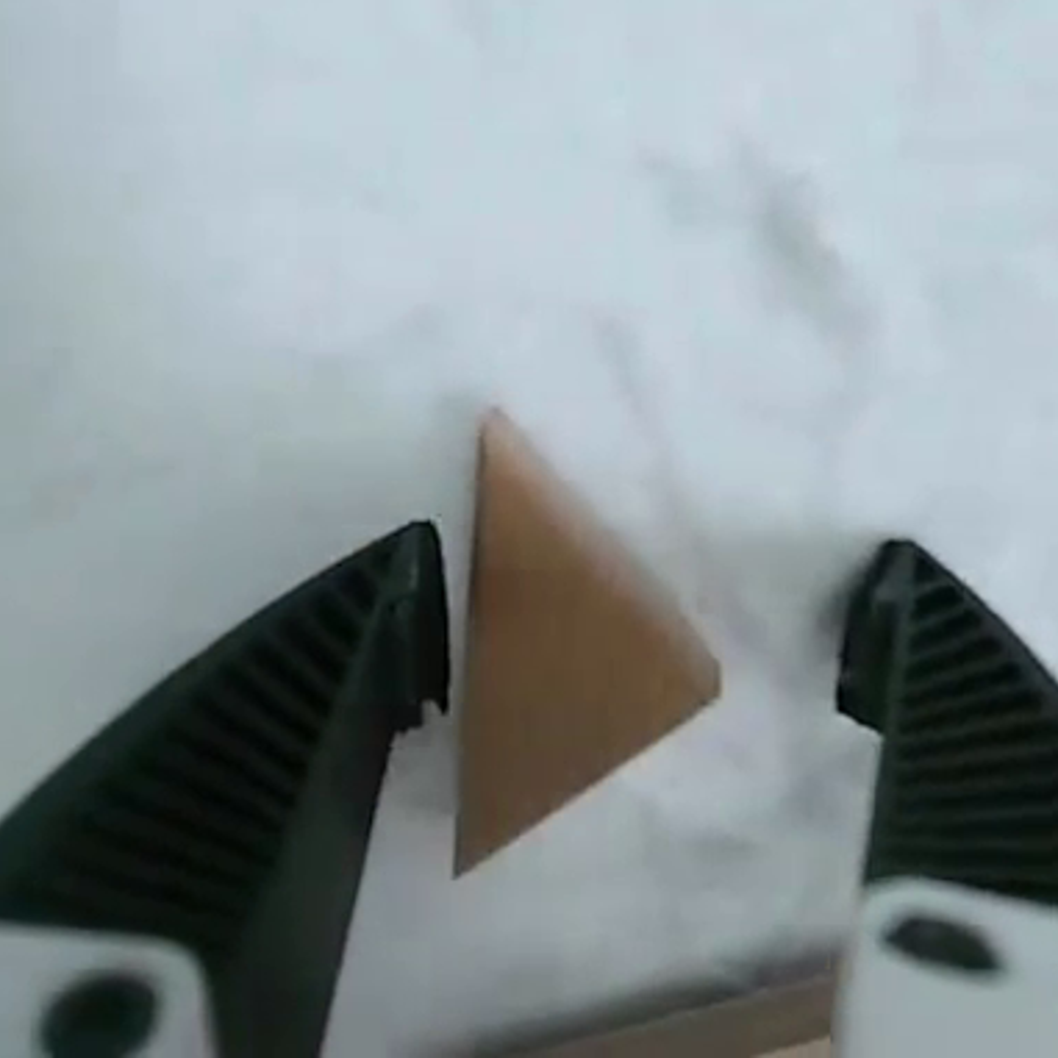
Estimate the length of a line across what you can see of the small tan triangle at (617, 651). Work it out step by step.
True size ~ 2.7 cm
Endpoints: (464, 641), (713, 658)
Size in the image = sqrt((713 - 464)**2 + (658 - 641)**2) = 250 px
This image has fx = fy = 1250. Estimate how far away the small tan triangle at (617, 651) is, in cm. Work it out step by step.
Distance = focal length * true size / size in the image = 1250 * 2.7 / 250 = 13.5 cm
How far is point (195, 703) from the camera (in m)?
0.099
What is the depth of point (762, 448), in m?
0.127
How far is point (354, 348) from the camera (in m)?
0.127
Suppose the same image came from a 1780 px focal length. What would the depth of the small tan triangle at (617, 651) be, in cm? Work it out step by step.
Distance = focal length * true size / size in the image = 1780 * 2.7 / 250 = 19.2 cm
